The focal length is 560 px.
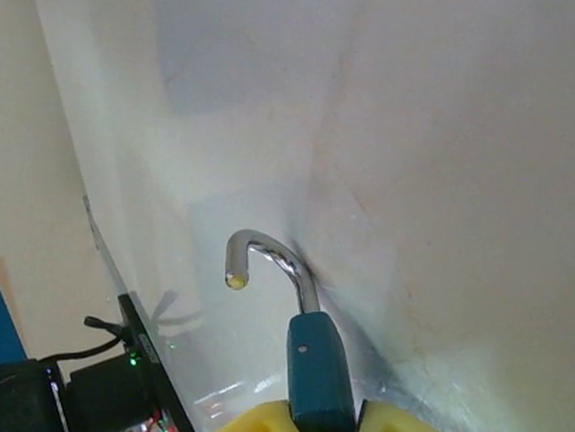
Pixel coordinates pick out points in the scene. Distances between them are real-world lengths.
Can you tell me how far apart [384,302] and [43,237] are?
2.257ft

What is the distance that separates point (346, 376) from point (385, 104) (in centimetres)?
4.3

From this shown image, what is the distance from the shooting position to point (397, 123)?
7.7cm

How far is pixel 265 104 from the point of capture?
117 millimetres

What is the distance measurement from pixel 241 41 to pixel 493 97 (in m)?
0.073

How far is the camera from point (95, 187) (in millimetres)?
536

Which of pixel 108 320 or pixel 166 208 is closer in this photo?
pixel 166 208

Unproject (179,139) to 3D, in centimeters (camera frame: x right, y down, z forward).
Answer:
(-3.7, -2.6, 19.4)

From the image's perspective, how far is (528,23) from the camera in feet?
0.175

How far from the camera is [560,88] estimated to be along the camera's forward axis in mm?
52

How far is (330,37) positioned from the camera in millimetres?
87

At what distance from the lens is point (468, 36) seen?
61mm

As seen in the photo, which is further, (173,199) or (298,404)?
(173,199)

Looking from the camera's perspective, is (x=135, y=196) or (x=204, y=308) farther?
(x=135, y=196)

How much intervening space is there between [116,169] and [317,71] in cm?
29.0

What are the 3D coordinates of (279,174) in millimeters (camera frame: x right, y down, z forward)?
(-1, -9, 120)

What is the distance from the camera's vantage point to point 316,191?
0.106 metres

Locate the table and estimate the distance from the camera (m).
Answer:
(555, 183), 0.055 m
